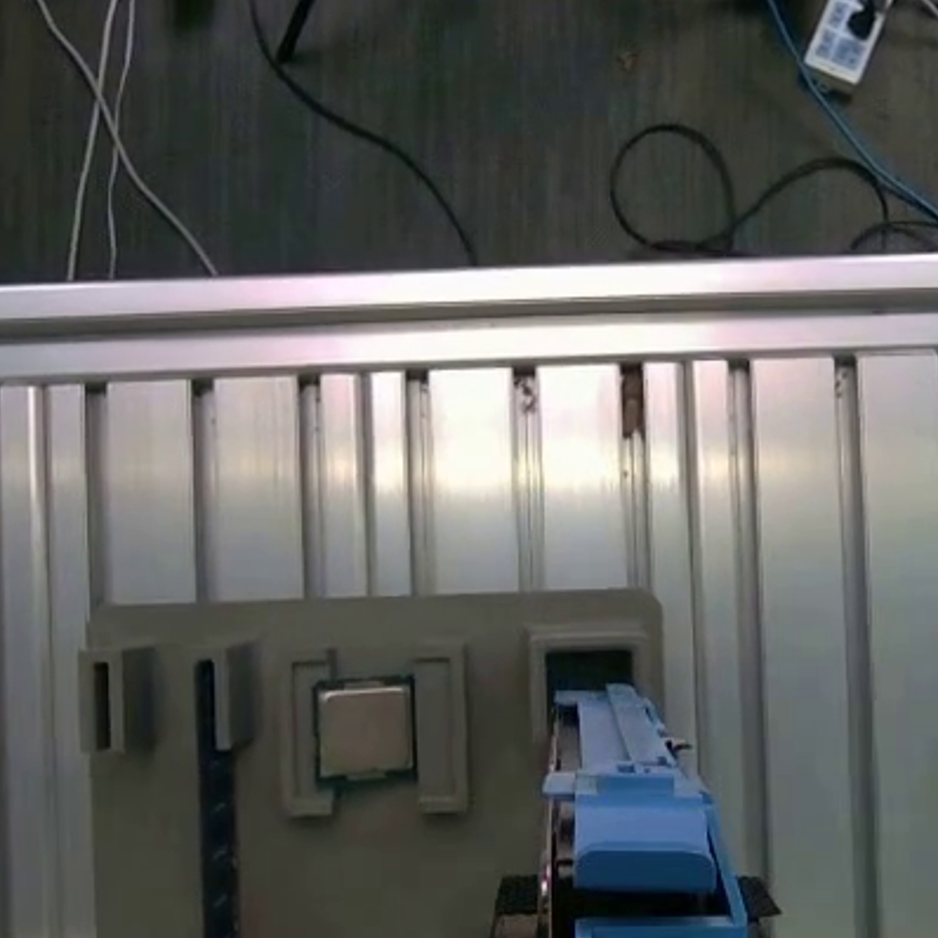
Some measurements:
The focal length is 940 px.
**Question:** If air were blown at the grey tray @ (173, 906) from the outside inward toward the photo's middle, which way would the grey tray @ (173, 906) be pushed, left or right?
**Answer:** right

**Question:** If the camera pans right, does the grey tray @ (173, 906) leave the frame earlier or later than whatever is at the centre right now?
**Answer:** earlier

